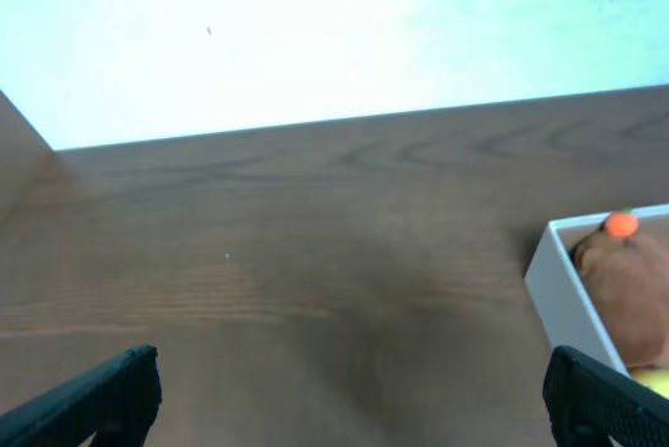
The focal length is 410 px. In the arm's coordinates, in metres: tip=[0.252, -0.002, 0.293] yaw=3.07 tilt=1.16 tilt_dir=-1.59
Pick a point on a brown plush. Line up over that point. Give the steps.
Brown plush: at (634, 287)
Where the gripper would land: below the picture
Error right in the picture ≈ 0.207 m
Error up in the picture ≈ 0.131 m
Picture right, in the arm's axes = (cos(yaw), sin(yaw)) = (cos(3.07), sin(3.07)) = (-0.997, 0.072)
Picture up, in the arm's axes = (-sin(yaw), cos(yaw)) = (-0.072, -0.997)
Move = error right * picture right + error up * picture up = 0.207 * (-0.997, 0.072) + 0.131 * (-0.072, -0.997) = (-0.216, -0.116) m
New position = tip + move = (0.252, -0.002) + (-0.216, -0.116) = (0.036, -0.118) m
Distance to move = sqrt((-0.216)^2 + (-0.116)^2) = 0.245 m
Lined up to begin with (within 0.02 m)? 0.245 >= 0.02, so no
